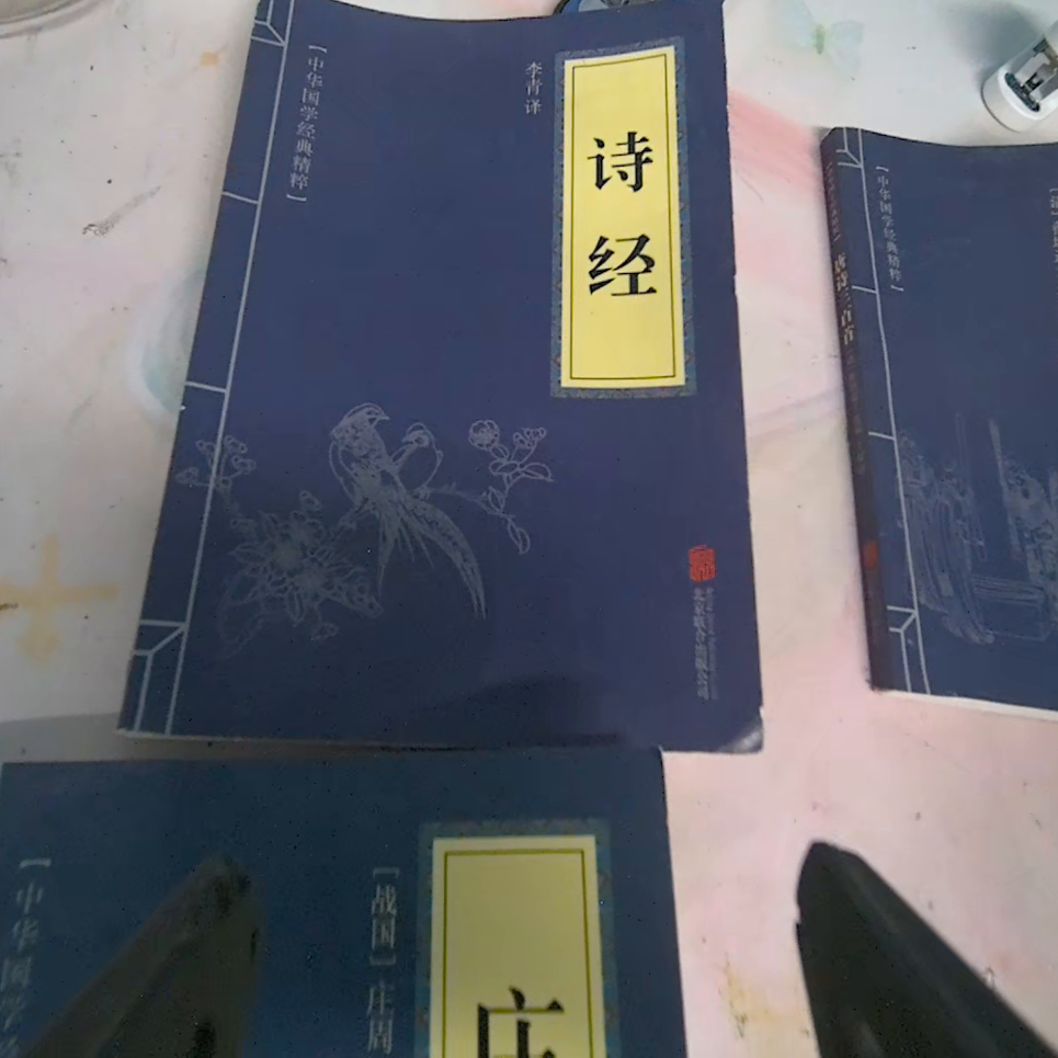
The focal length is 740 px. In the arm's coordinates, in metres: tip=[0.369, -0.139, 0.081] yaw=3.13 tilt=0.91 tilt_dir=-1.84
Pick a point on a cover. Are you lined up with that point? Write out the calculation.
Cover: pixel (458, 557)
Going straight down, the gripper lands at: (449, 838)
Gap right in the picture ≈ 0.001 m
Gap up in the picture ≈ 0.051 m
Picture right, in the arm's axes = (cos(yaw), sin(yaw)) = (cos(3.13), sin(3.13)) = (-1.000, 0.012)
Picture up, in the arm's axes = (-sin(yaw), cos(yaw)) = (-0.012, -1.000)
Move = gap right × picture right + gap up × picture up = 0.001 × (-1.000, 0.012) + 0.051 × (-0.012, -1.000) = (-0.002, -0.051) m
Goal = tip + move = (0.369, -0.139) + (-0.002, -0.051) = (0.367, -0.190) m
Distance to move = √((-0.002)² + (-0.051)²) = 0.051 m
Lined up (within 0.02 m)? 0.051 ≥ 0.02, so no
